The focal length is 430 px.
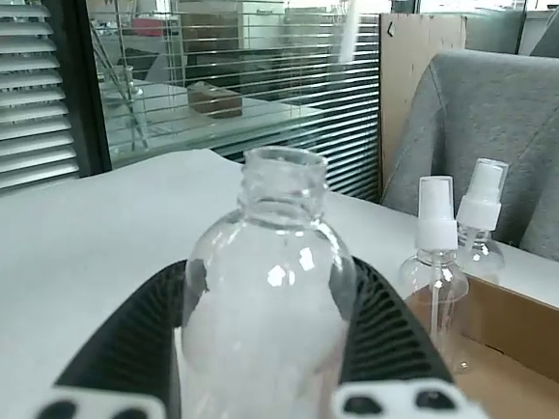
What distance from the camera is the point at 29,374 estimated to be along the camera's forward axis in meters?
0.320

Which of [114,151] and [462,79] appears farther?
[114,151]

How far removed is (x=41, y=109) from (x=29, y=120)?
24 millimetres

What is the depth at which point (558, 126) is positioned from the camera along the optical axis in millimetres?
441

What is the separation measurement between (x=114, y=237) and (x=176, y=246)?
0.268ft

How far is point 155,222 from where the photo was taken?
545 millimetres

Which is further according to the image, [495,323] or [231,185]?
[231,185]

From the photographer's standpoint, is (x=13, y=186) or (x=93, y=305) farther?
(x=13, y=186)

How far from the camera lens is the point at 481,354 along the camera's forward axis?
1.074 ft

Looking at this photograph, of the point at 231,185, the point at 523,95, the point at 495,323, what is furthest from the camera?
the point at 231,185

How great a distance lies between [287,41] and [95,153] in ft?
1.747

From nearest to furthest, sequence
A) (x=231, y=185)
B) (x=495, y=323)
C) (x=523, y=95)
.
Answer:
1. (x=495, y=323)
2. (x=523, y=95)
3. (x=231, y=185)

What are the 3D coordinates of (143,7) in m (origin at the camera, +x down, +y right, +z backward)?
(-0.353, -0.237, -0.758)

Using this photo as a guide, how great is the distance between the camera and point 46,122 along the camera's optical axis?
651 millimetres

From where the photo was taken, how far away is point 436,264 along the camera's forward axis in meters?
0.254

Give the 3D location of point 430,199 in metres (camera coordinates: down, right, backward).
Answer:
(-0.006, 0.085, -0.245)

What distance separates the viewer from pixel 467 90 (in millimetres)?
521

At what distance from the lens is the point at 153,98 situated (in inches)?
32.03

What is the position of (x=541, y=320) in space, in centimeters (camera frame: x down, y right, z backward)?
(7.5, 17.8, -29.7)

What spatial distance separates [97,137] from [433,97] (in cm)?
51.4

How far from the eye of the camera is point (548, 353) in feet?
0.984

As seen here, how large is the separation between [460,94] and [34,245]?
531mm

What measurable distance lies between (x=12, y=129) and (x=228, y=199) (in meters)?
0.325
